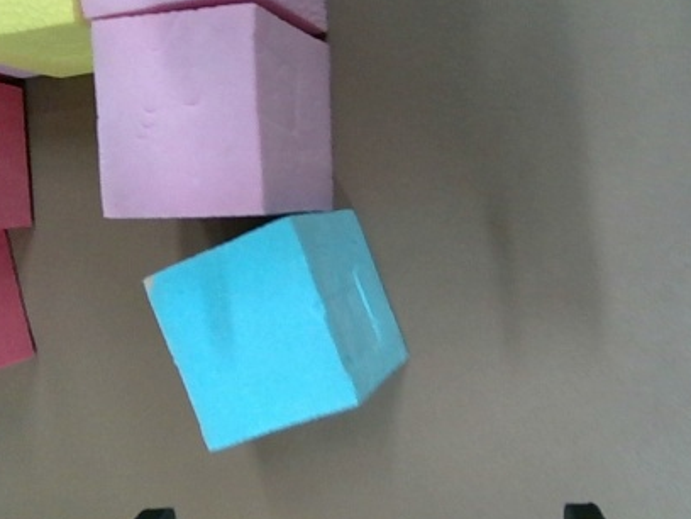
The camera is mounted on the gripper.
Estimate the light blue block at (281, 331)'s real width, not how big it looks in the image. 7.6 cm
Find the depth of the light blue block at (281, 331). 19.9 cm
